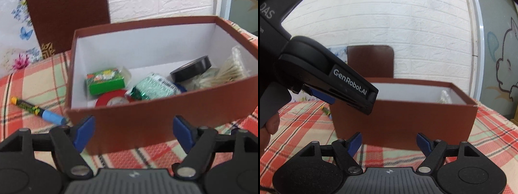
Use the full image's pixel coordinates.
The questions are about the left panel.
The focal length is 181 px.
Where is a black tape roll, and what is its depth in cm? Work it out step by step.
Location: (191, 66)
Endpoints: (171, 78), (210, 61)
Apparent span = √((210 - 171)² + (78 - 61)²) = 43 px
Actual span ≈ 7.0 cm
Depth = focal length · actual span / apparent span = 181 · 7.0 / 43 = 29.5 cm
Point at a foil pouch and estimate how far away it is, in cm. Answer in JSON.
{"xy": [153, 88], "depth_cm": 25.3}
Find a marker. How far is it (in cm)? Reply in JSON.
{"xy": [38, 110], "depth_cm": 26.5}
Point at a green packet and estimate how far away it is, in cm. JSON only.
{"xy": [105, 80], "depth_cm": 28.7}
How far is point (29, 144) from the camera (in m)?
0.072
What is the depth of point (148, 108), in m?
0.168
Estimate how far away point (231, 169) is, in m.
0.056
